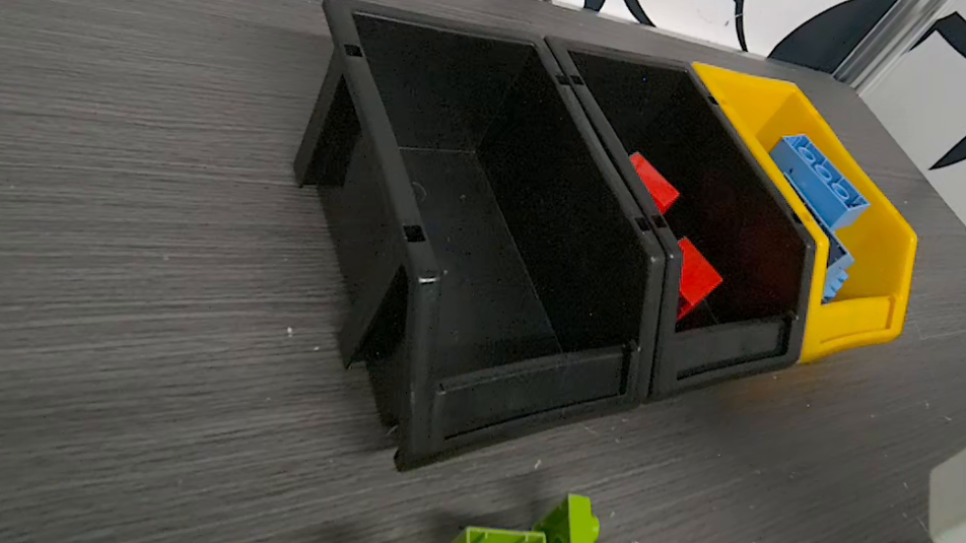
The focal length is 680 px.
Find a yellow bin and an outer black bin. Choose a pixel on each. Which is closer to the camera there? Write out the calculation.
Yellow bin: pixel (769, 111), depth ≈ 50.4 cm
Outer black bin: pixel (498, 259), depth ≈ 36.0 cm
Compare the depths: 36.0 < 50.4
Closer to the camera: outer black bin
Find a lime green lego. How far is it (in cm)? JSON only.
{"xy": [572, 529], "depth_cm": 24.8}
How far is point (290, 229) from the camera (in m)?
0.311
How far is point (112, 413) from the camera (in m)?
0.228
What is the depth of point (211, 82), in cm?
34.6
